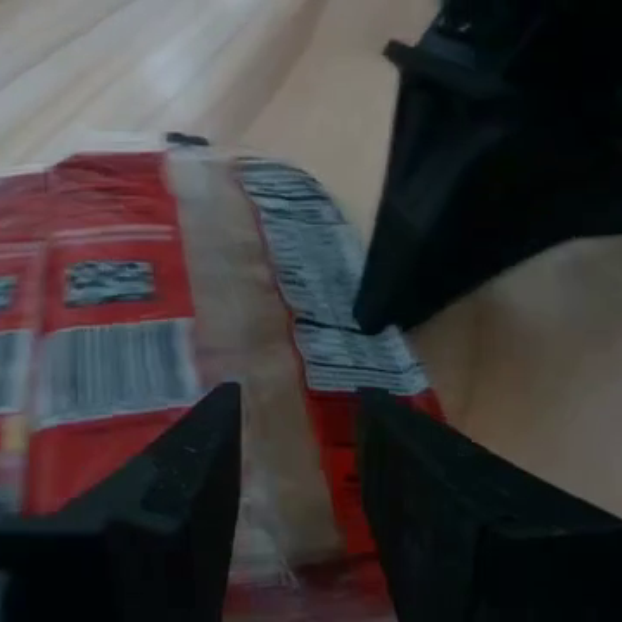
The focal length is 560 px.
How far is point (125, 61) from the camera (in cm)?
31.3
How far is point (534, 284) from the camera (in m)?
0.186
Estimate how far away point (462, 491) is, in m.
0.065
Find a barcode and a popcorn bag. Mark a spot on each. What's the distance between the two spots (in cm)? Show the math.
Barcode: pixel (118, 368), depth ≈ 15.4 cm
Popcorn bag: pixel (149, 273), depth ≈ 17.7 cm
Gap in the image plane ≈ 2.8 cm
Depth gap = 17.7 - 15.4 = 2.3 cm
Total distance = √(gap in the image plane² + depth gap²) = √(2.8² + 2.3²) = 3.6 cm
